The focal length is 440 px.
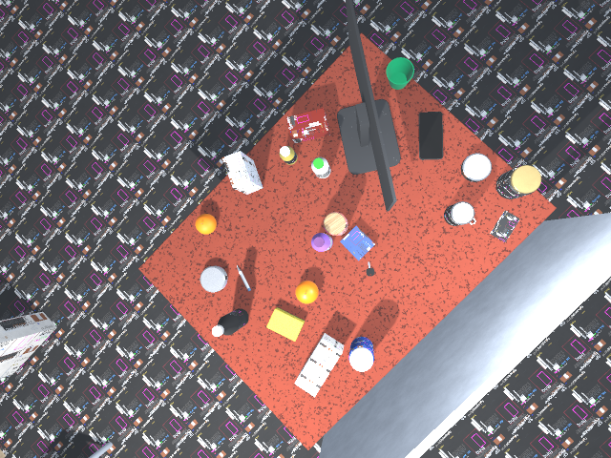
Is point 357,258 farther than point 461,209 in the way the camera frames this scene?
Yes

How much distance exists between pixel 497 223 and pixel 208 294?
0.952 m

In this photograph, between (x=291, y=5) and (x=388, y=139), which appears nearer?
(x=388, y=139)

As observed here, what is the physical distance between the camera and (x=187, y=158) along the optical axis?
2.224 m

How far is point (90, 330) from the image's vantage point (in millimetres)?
2264

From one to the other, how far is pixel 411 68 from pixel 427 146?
0.241m

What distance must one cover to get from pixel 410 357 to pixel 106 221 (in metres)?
1.632

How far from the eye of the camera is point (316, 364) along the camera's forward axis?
133.8 centimetres

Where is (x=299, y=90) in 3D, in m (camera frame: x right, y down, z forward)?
(-0.030, -0.674, 2.159)

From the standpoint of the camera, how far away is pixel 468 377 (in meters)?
1.034

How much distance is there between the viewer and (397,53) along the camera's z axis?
6.893 ft

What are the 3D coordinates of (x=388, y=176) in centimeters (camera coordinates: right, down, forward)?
(17.9, -11.5, 96.5)

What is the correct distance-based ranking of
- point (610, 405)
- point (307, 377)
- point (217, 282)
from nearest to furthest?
1. point (307, 377)
2. point (217, 282)
3. point (610, 405)

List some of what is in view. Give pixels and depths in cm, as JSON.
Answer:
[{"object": "box", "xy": [307, 125], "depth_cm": 138.0}, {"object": "sponge", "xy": [285, 323], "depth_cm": 140.9}, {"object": "jar", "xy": [361, 354], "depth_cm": 126.2}, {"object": "monitor", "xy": [347, 124], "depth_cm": 143.1}]

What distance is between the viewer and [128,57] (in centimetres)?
228.3

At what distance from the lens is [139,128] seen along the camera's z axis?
226.3 cm

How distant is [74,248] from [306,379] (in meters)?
1.563

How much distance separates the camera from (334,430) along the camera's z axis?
1572mm
